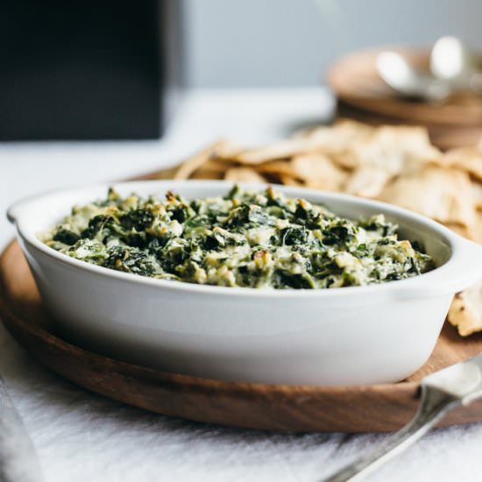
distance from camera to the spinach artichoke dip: 52.3 centimetres.
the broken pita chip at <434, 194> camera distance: 65.6 centimetres.
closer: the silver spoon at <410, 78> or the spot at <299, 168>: The spot at <299, 168>.
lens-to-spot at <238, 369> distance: 49.4 centimetres.
